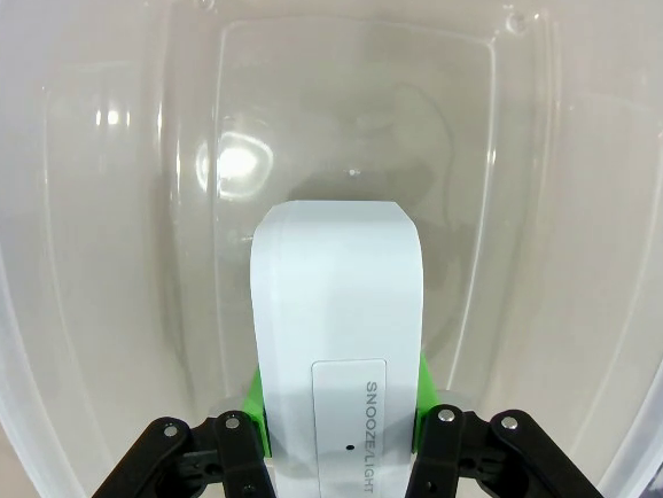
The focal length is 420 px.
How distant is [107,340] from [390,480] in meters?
0.164

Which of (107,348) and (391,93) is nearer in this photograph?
(391,93)

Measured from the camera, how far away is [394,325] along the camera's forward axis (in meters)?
0.114

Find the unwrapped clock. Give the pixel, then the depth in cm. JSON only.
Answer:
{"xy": [336, 301], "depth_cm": 11.2}

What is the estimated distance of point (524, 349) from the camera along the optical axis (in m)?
0.192

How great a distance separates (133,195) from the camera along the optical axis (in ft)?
0.576

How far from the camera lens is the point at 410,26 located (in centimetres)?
15.0

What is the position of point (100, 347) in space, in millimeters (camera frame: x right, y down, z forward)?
(-129, 54, 205)

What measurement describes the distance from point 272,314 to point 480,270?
0.109 metres

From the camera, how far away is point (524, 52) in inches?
5.91

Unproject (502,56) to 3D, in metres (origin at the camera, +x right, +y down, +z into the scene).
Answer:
(0.071, -0.080, 0.152)

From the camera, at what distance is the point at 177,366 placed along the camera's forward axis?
205 millimetres

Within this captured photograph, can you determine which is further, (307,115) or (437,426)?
(307,115)

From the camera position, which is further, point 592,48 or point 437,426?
point 592,48

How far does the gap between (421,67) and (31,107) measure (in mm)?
187

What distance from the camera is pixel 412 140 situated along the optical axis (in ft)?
0.543

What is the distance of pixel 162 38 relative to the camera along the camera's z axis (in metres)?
0.152

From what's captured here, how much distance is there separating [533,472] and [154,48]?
0.664 feet
